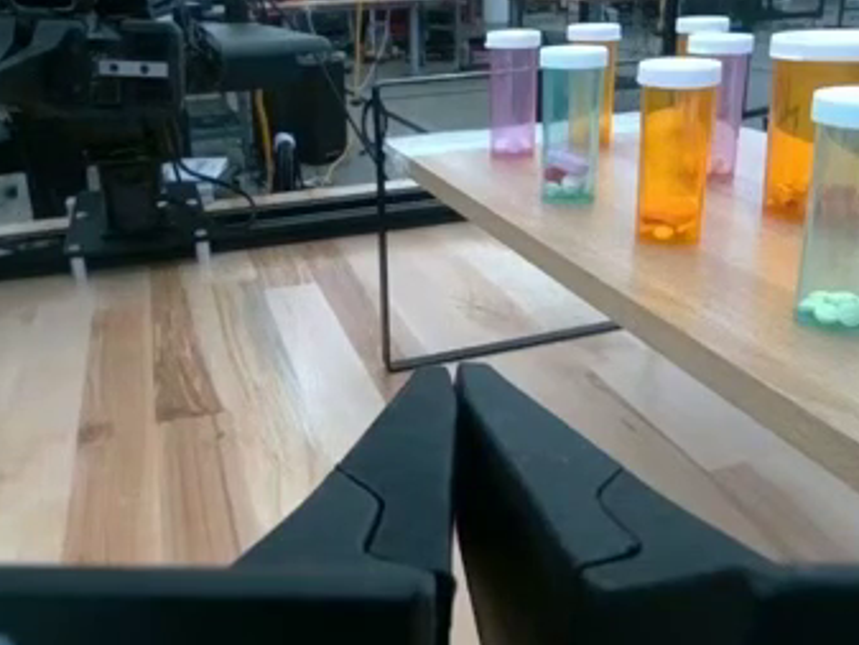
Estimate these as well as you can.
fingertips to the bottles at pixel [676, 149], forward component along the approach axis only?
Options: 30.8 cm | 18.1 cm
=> 18.1 cm
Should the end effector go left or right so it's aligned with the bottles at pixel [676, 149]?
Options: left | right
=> right
